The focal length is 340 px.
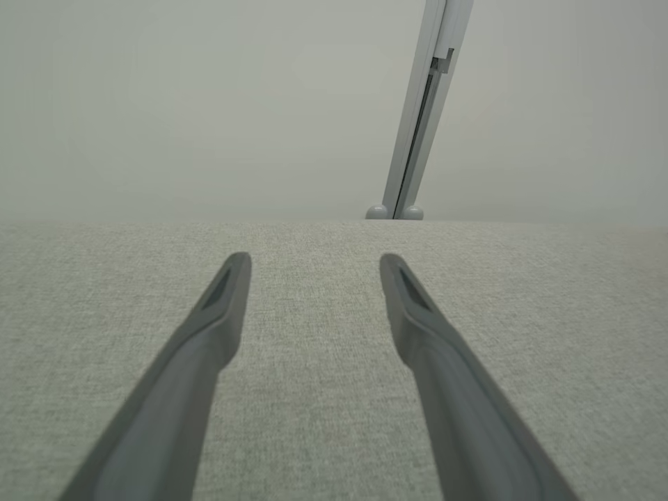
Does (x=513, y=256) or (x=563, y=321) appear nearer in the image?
(x=563, y=321)

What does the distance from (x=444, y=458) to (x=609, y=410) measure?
14.3 centimetres

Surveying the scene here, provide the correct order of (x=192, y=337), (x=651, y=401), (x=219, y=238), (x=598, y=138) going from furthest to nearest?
(x=598, y=138)
(x=219, y=238)
(x=651, y=401)
(x=192, y=337)

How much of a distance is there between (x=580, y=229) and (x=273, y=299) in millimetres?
331

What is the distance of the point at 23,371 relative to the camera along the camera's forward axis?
0.141 meters

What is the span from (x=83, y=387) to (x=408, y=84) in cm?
53.9

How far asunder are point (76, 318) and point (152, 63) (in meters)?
0.417

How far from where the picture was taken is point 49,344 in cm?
15.5

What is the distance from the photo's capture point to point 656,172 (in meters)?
0.693

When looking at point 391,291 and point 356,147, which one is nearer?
point 391,291

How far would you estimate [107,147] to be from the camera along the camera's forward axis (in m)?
0.496

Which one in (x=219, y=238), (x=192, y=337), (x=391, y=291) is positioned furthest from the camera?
(x=219, y=238)

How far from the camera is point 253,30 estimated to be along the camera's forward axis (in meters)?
0.443

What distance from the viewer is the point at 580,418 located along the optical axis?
150 mm

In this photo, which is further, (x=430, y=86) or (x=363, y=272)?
(x=430, y=86)

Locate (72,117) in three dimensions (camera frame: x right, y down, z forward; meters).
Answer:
(-0.377, -0.191, 0.465)

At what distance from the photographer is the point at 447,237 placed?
298 mm

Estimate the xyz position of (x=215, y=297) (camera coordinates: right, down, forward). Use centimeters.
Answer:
(-3.0, 1.2, 8.4)

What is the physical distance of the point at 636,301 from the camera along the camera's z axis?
0.235 m

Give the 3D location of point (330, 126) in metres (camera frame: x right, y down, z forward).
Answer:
(-0.007, -0.196, 0.534)

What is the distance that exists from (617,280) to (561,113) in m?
0.456

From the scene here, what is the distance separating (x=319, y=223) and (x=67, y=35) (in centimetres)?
43.1

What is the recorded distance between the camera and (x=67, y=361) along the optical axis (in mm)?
148
